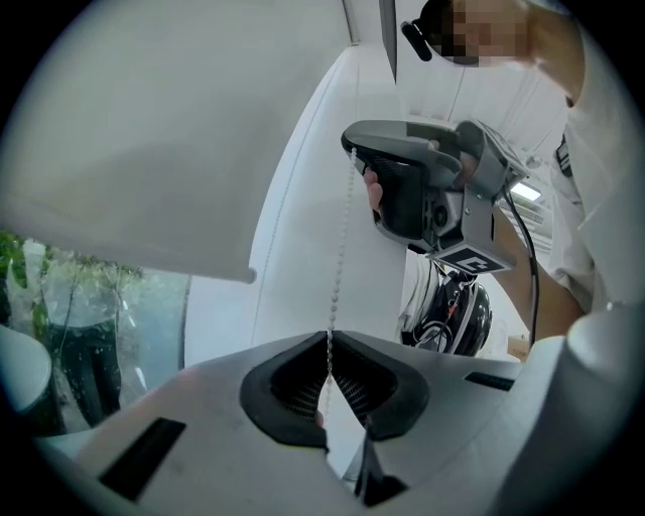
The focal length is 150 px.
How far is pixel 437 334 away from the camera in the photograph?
1.379 ft

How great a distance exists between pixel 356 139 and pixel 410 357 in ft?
0.54

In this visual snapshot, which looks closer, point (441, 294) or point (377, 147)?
point (377, 147)

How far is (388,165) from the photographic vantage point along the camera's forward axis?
121 mm

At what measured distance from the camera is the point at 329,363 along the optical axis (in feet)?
0.31

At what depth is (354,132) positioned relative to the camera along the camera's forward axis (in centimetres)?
11.4

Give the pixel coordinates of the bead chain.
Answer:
[341,252]

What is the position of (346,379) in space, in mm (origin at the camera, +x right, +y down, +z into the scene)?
(14, 77, 81)

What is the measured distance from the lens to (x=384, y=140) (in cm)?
10.3

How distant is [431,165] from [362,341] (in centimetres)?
14.5

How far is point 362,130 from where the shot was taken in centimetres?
11.0

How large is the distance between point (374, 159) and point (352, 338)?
0.485ft

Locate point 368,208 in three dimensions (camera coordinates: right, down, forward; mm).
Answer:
(57, -64, 186)

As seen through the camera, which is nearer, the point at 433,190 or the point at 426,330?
the point at 433,190

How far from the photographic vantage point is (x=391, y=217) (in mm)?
137

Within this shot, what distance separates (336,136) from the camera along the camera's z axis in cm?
21.4

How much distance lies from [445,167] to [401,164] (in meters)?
0.04
